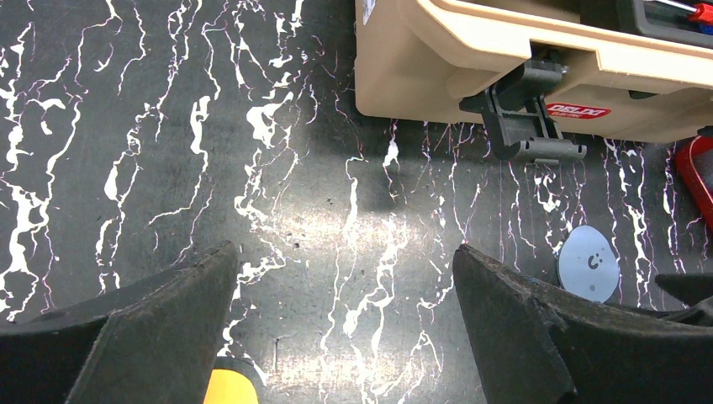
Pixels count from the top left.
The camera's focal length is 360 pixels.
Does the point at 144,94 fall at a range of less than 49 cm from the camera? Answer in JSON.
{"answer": true}
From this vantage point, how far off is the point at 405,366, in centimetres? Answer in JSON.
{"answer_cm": 32.6}
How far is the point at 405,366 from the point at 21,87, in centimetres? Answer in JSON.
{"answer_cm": 38.8}
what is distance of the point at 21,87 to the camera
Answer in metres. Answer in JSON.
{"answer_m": 0.278}
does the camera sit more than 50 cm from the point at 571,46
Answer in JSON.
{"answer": false}
